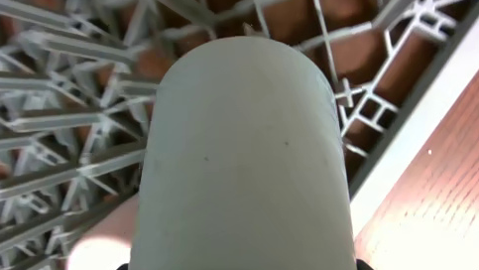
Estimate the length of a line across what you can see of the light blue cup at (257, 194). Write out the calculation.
Real size ≈ 5.8 cm
Opposite edges: (139, 194), (348, 194)
Size in pixels = 348 - 139 = 209 px
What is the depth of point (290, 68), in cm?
9.4
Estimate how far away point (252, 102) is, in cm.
8.5
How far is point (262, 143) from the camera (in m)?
0.080
